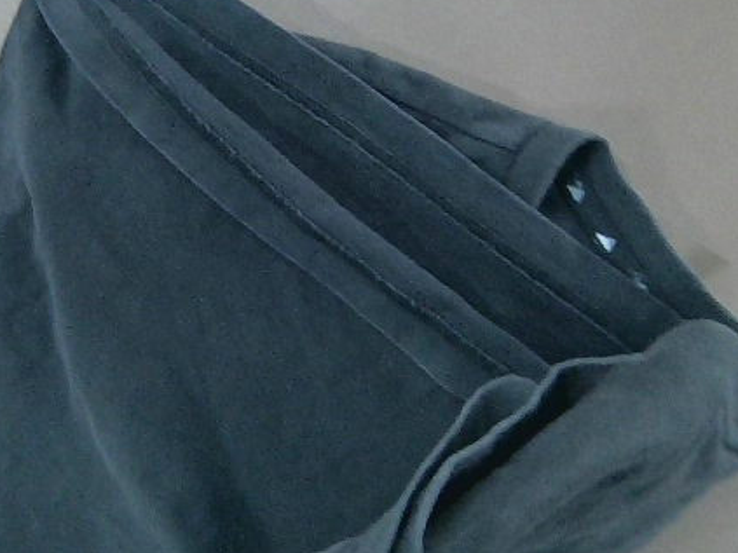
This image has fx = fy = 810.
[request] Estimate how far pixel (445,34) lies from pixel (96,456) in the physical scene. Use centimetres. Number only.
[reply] 22.6
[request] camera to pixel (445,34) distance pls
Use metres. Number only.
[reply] 0.304
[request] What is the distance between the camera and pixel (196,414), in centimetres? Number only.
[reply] 32.4
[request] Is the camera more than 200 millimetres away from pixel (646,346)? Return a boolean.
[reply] true
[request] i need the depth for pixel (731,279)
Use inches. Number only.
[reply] 12.1
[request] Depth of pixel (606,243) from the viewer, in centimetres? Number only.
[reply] 29.6
